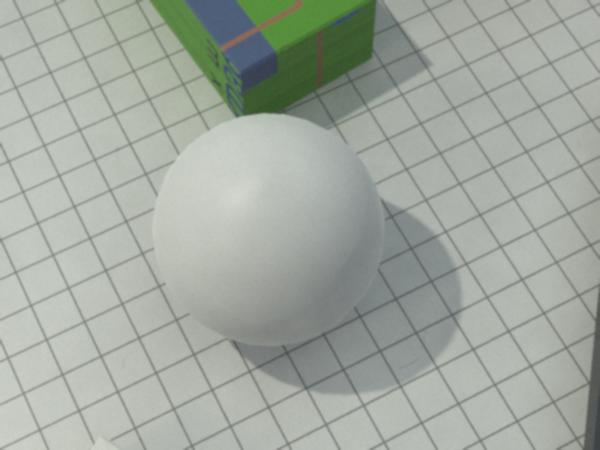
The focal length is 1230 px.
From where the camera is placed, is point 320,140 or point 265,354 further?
point 265,354

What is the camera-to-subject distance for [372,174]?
399 mm

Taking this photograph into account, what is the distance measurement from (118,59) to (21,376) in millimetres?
115

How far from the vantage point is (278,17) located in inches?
15.05

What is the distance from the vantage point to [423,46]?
42.0 centimetres

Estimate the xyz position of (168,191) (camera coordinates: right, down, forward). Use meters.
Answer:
(-0.036, -0.009, 0.338)

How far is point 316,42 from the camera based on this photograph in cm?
38.6

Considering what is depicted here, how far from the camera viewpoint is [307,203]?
32.3cm

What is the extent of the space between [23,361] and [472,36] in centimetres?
18.5

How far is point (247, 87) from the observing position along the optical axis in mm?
383

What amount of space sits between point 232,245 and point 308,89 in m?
0.102

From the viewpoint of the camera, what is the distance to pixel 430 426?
1.190 feet

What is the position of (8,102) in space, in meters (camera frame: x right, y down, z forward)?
(-0.098, -0.041, 0.412)

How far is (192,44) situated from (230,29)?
3.0 centimetres

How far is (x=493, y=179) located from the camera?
0.398 m

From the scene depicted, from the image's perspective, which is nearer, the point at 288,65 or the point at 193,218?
the point at 193,218

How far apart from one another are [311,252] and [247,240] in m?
0.017

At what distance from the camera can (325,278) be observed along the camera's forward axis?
0.328 metres

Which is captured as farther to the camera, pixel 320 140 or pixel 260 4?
pixel 260 4

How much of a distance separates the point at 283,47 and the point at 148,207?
0.068 metres

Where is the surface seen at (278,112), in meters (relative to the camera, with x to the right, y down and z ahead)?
(-0.007, -0.038, 0.409)
